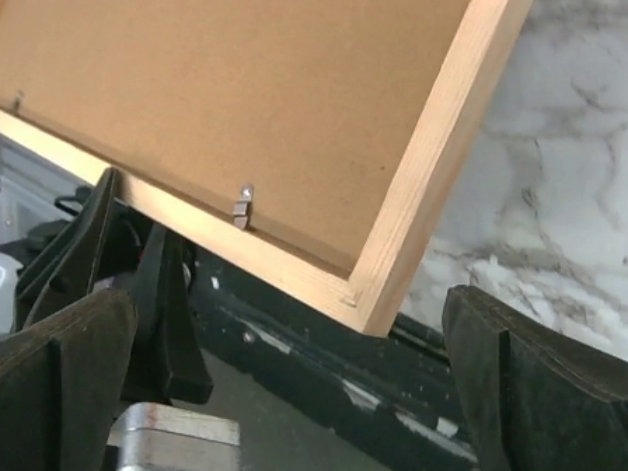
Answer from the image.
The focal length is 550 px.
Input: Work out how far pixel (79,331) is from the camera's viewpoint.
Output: It's about 11.3 centimetres away.
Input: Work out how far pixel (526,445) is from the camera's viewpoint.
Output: It's about 9.6 centimetres away.
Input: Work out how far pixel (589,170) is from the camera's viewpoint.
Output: It's about 33.2 centimetres away.
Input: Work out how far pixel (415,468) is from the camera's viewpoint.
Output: It's about 46.9 centimetres away.
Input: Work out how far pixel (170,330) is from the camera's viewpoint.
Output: It's about 25.6 centimetres away.
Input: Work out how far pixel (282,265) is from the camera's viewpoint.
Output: It's about 22.5 centimetres away.
